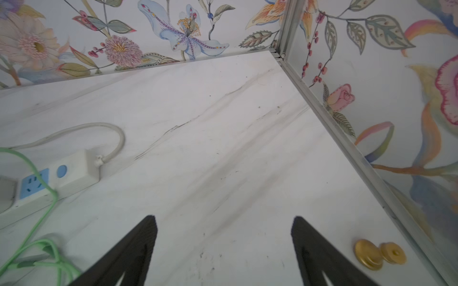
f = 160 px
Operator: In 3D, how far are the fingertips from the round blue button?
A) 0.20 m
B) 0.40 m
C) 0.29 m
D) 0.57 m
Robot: C) 0.29 m
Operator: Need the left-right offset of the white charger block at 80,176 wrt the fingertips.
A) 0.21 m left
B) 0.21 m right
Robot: A) 0.21 m left
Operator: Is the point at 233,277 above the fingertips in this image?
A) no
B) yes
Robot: A) no
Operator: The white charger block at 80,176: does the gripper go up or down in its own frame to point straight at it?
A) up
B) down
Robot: B) down
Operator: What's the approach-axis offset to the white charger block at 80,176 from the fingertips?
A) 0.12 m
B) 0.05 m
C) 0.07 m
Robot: A) 0.12 m
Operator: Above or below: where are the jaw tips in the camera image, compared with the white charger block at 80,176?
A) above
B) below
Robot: B) below
